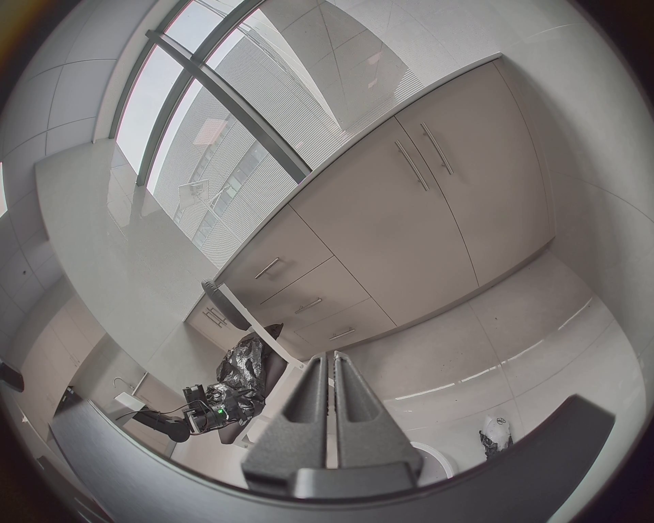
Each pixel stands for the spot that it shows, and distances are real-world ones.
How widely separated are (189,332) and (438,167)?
64.52 inches

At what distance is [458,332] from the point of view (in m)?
0.59

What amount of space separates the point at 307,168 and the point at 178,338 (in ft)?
4.61

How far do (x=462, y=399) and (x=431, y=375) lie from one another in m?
0.16

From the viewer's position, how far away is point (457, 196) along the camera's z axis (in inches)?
16.26

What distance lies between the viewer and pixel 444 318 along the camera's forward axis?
2.276ft

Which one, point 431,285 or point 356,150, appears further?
point 431,285

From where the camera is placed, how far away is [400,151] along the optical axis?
387 millimetres

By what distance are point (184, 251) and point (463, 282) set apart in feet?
6.17

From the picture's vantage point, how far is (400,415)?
503mm

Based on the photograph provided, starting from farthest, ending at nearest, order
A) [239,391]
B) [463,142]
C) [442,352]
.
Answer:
[442,352], [239,391], [463,142]

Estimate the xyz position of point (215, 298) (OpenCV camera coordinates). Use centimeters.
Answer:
(-32.5, 10.9, 45.5)

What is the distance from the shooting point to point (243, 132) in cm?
79.1

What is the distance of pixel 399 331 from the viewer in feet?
2.69

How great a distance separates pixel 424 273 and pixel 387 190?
30.9cm

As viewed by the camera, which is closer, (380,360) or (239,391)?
(239,391)

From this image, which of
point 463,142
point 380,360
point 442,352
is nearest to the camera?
point 463,142

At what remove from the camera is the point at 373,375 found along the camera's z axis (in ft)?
2.37

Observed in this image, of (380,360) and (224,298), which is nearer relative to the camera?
(224,298)

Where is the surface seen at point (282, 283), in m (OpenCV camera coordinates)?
(-0.173, 0.086, 0.677)

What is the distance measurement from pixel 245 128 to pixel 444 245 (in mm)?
1061

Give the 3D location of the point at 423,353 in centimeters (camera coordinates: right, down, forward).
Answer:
(41.0, 39.5, 64.2)

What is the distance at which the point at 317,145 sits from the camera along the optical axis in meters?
0.83
